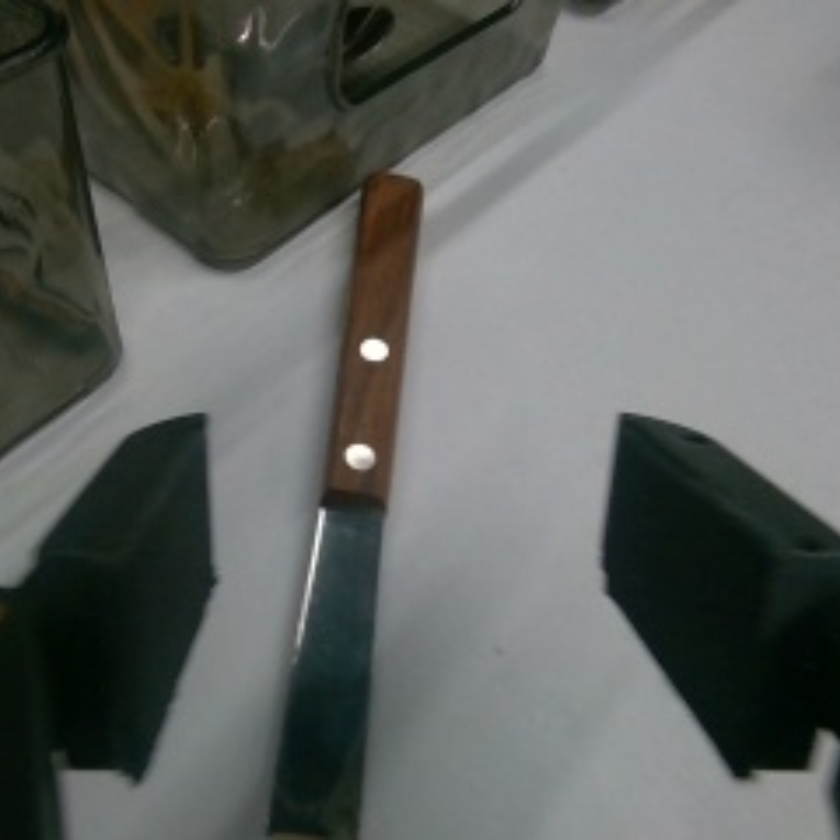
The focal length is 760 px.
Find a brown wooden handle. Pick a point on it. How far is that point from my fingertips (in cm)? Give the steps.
Where the fingertips would meet: at (408, 470), depth ≈ 11.4 cm
Brown wooden handle: at (372, 358), depth ≈ 16.6 cm
Forward = object depth − fingertip depth = 16.6 − 11.4 = 5.2 cm
Right of the fingertips ≈ -0.3 cm
Down from the fingertips ≈ -2.1 cm
Straight-line distance = √(forward² + right² + down²) = √(5.2² + (-0.3)² + (-2.1)²) = 5.6 cm
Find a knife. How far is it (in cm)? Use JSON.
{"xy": [323, 726], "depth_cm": 12.9}
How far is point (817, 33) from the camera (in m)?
0.287
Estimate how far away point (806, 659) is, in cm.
6.8
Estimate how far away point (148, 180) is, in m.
0.184
